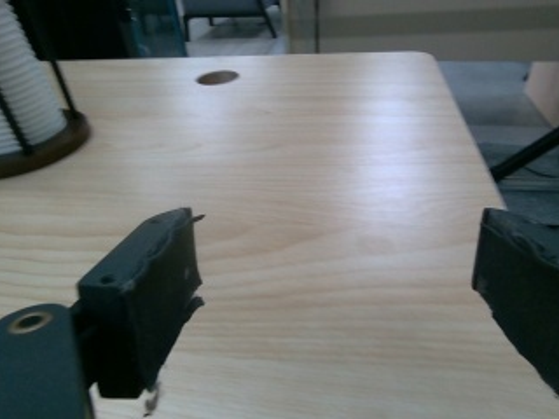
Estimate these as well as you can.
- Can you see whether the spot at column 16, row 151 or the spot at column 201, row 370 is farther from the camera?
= spot at column 16, row 151
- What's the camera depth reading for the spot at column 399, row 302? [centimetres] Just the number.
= 17.2
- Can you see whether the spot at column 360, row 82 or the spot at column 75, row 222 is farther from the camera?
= spot at column 360, row 82
